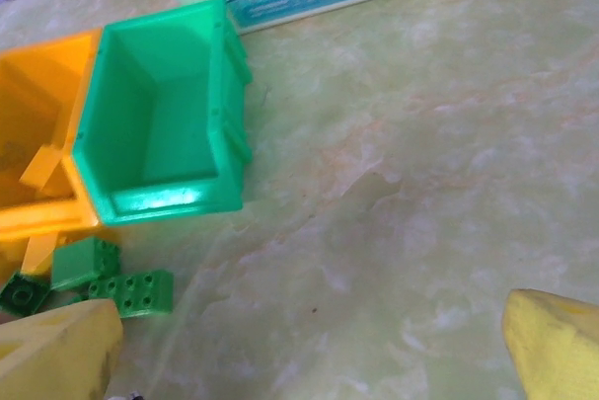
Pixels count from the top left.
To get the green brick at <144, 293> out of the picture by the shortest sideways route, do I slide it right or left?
left
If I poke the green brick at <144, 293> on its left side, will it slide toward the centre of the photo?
yes
